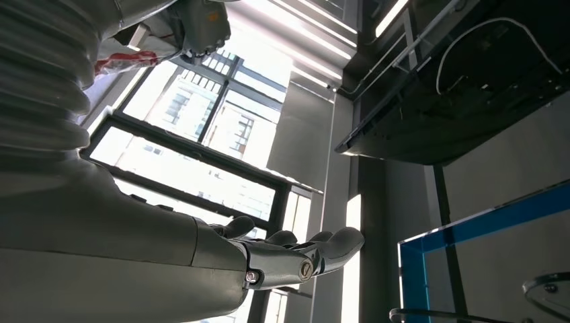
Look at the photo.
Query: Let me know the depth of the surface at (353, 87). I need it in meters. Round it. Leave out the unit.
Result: 3.13
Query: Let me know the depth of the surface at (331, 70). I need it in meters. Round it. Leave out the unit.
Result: 2.88
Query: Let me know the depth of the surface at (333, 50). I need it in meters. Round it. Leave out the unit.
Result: 2.80
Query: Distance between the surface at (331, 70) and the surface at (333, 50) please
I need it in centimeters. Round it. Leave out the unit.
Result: 19
